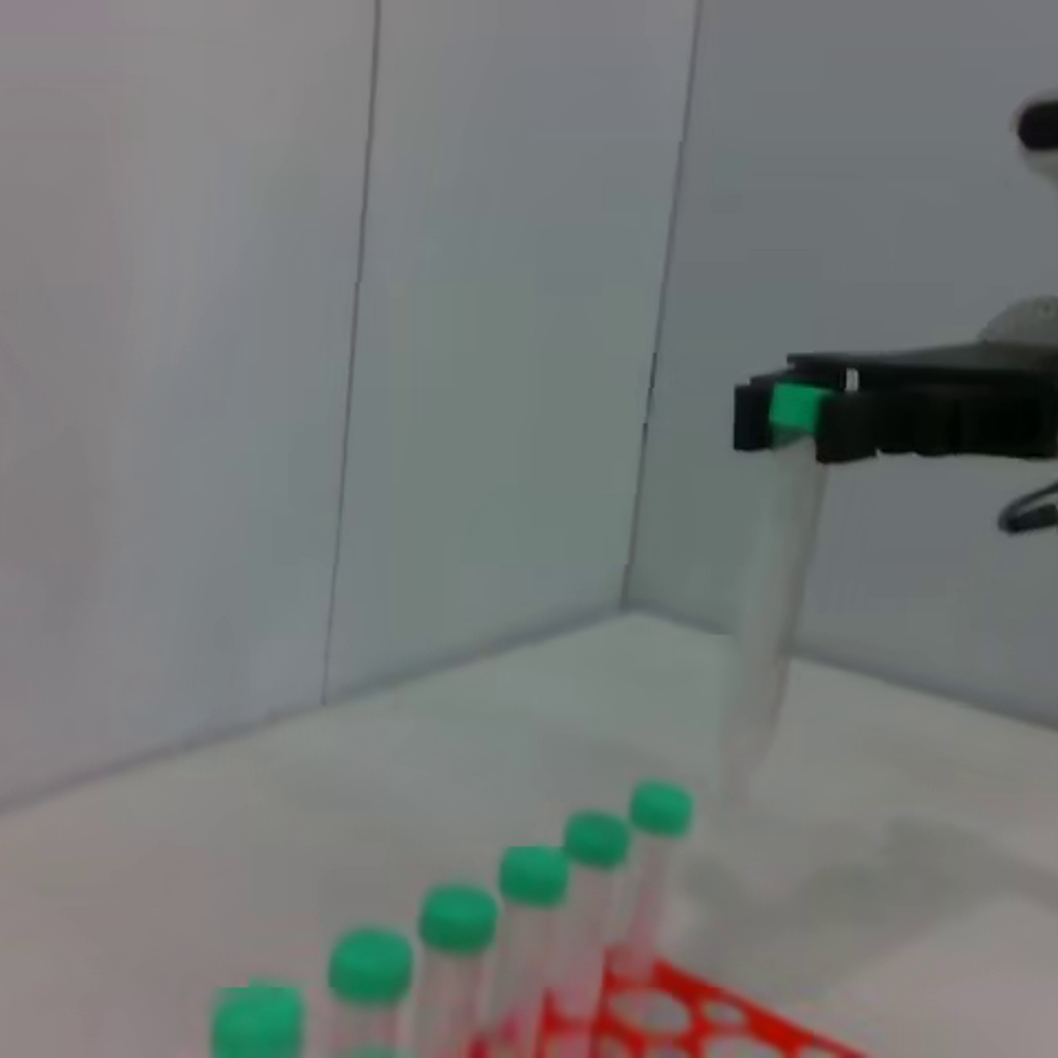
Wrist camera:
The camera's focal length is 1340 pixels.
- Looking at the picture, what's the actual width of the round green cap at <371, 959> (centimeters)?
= 2.1
